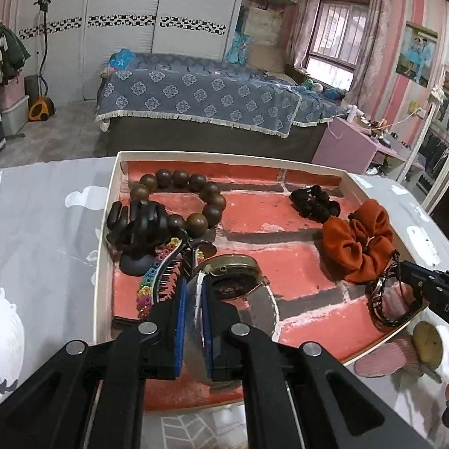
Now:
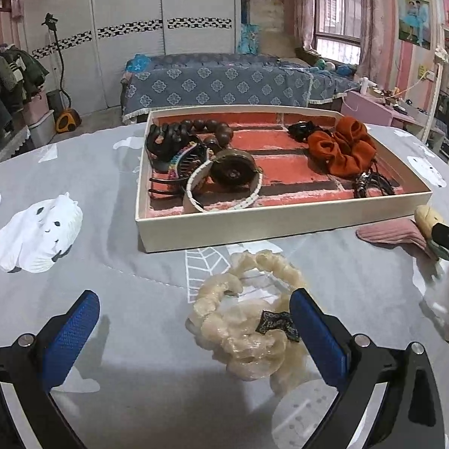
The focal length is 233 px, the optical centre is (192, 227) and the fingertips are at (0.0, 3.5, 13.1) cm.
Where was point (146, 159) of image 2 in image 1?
[106, 252]
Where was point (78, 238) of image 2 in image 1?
[23, 374]
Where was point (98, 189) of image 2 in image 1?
[39, 287]
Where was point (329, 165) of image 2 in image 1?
[346, 274]
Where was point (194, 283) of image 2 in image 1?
out of view
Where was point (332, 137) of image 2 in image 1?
[351, 230]
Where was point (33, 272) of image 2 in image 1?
out of view
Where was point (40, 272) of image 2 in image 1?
out of view
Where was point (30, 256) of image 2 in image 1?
out of view
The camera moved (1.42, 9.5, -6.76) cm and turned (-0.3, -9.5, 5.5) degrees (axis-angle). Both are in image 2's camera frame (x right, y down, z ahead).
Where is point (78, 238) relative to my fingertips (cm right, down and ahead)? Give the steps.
Same point in image 1: (23, 374)
Lens distortion: too large to triangulate
Depth by eye: about 18.4 cm
Right of the camera: about -9.9 cm
Down from the camera: about 1.0 cm
From the fingertips = (right, down, depth) - fingertips = (-9.9, 1.0, 18.4) - (0.0, 3.5, 13.1) = (-9.9, -2.5, 5.3) cm
Between the fingers? no
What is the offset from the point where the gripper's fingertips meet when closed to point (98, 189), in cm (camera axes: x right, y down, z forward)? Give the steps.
Same point in image 1: (39, 287)
Lens distortion: too large to triangulate
Depth by eye: about 23.1 cm
Right of the camera: about -10.0 cm
Down from the camera: about -4.0 cm
From the fingertips = (right, down, depth) - fingertips = (-10.0, -4.0, 23.1) - (0.0, 3.5, 13.1) = (-10.0, -7.5, 10.0) cm
Between the fingers? no
